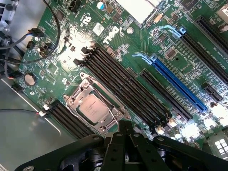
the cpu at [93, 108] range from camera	22.3 cm.
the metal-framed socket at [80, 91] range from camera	22.3 cm.
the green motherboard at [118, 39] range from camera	18.2 cm.
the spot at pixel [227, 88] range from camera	16.9 cm.
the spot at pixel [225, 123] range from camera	18.4 cm.
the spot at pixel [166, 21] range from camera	15.9 cm.
